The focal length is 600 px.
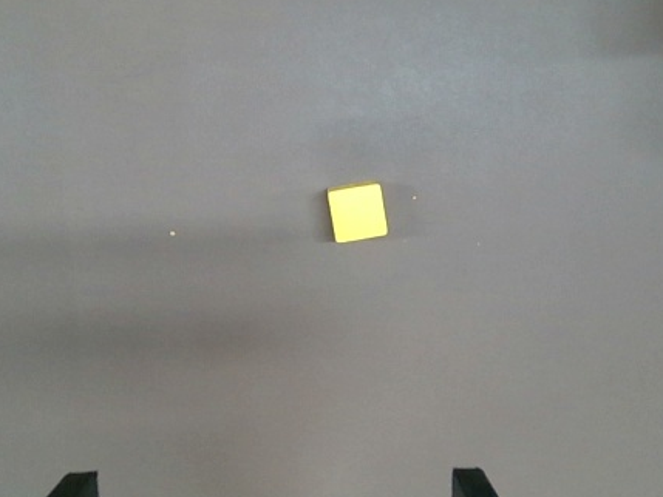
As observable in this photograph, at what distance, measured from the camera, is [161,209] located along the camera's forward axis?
603 mm

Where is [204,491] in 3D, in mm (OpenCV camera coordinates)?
(-143, 274, 660)

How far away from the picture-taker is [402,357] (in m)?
0.634

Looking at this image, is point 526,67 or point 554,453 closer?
point 526,67

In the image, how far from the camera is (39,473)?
65.5cm

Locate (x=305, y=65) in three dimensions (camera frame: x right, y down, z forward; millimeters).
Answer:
(-26, -176, 580)

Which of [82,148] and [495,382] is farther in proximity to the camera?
[495,382]

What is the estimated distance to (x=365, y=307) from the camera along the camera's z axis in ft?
2.047

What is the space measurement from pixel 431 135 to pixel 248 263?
0.737 ft

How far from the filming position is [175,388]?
63.8 cm

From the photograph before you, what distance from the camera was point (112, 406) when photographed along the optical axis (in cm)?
64.1

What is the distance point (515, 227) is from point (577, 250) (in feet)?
0.226

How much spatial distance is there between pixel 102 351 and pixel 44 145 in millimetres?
221

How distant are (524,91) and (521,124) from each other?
3.1 centimetres

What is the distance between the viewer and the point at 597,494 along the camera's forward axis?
0.665 metres

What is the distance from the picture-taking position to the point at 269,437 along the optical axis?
2.131 ft

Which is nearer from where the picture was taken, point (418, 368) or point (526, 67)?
point (526, 67)

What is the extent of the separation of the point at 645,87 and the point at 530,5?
137 mm

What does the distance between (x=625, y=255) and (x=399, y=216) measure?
235 millimetres

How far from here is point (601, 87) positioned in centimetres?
58.6

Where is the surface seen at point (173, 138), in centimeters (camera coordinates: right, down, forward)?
(-15.6, -10.9, 59.1)
